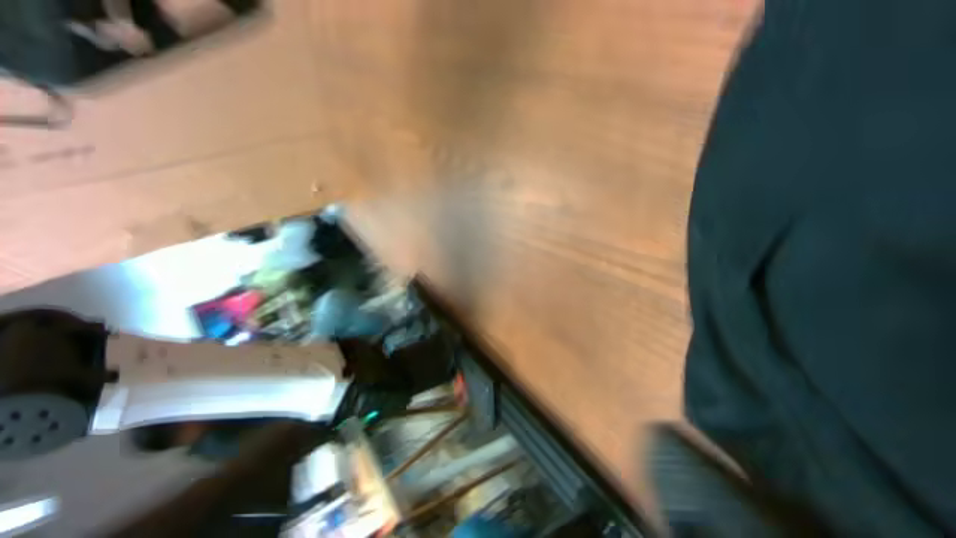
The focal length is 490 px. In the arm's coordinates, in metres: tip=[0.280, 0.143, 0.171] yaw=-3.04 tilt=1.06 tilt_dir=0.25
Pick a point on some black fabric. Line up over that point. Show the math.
Black fabric: pixel (822, 236)
Where the gripper would land: (898, 244)
Error right in the picture ≈ -0.022 m
Error up in the picture ≈ -0.006 m
Picture right, in the arm's axes = (cos(yaw), sin(yaw)) = (cos(-3.04), sin(-3.04)) = (-0.995, -0.101)
Picture up, in the arm's axes = (-sin(yaw), cos(yaw)) = (0.101, -0.995)
Move = error right × picture right + error up × picture up = -0.022 × (-0.995, -0.101) + (-0.006) × (0.101, -0.995) = (0.021, 0.008) m
Goal = tip + move = (0.280, 0.143) + (0.021, 0.008) = (0.301, 0.151) m
Distance to move = √(0.021² + 0.008²) = 0.022 m
Lined up before the move (within 0.02 m)? 0.022 ≥ 0.02, so no
